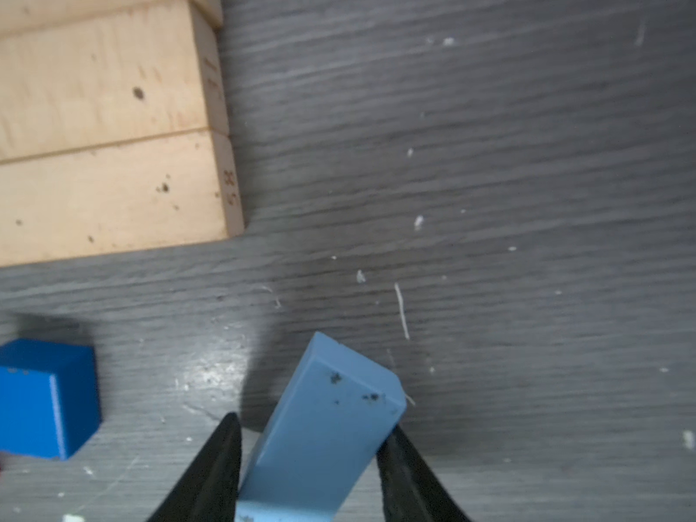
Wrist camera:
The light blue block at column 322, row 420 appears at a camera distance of 76 millimetres.
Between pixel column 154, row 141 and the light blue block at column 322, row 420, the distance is 76 millimetres.
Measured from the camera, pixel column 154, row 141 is 62 millimetres away.
